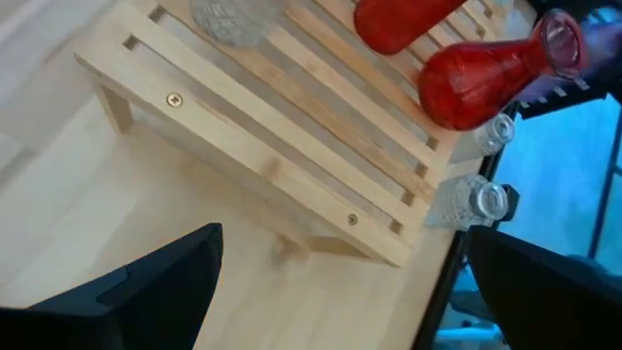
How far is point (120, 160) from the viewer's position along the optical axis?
1.120 ft

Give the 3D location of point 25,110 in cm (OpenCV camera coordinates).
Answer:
(-26.3, -6.0, 31.4)

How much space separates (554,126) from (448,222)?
2042mm

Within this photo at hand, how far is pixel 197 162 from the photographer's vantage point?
37.2 cm

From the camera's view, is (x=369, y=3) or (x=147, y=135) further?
(x=147, y=135)

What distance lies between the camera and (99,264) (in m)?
0.32

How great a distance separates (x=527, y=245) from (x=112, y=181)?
13.89 inches

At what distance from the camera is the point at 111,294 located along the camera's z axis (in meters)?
0.06

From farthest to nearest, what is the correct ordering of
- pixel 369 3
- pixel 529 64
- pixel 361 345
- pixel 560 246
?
pixel 560 246 → pixel 361 345 → pixel 369 3 → pixel 529 64

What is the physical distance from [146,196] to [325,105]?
0.698 ft

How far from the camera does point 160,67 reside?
0.21 m

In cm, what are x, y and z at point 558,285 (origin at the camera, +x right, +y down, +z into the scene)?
(5.2, 2.3, 7.1)

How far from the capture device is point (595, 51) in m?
0.45

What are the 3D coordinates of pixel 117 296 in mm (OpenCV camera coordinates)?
(-35, 22, 62)

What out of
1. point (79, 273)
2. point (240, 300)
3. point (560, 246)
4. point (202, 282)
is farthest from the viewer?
point (560, 246)

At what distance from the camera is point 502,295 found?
89mm

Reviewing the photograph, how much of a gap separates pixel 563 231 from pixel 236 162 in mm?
2285

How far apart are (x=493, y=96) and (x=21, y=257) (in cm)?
41.2

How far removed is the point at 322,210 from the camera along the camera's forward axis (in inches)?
9.57

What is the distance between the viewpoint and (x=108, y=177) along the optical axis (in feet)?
1.10

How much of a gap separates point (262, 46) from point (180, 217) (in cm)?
20.5

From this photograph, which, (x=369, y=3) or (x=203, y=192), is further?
(x=203, y=192)

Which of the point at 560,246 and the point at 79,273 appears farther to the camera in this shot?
the point at 560,246
